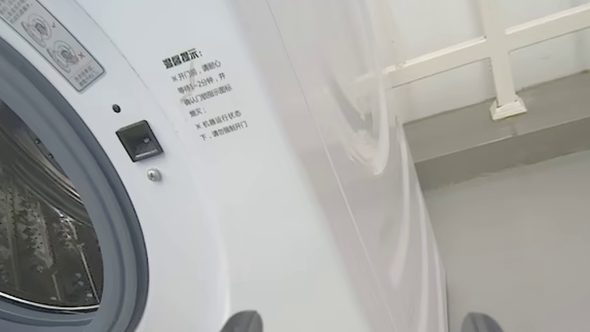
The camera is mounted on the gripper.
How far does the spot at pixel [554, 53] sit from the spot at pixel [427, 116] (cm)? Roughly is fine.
33 cm
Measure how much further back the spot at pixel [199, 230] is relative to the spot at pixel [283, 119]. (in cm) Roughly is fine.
6 cm
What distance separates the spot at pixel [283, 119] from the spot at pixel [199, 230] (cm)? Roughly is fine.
11 cm
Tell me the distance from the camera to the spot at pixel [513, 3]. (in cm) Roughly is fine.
115 cm
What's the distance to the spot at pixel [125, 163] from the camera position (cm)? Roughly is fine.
35 cm
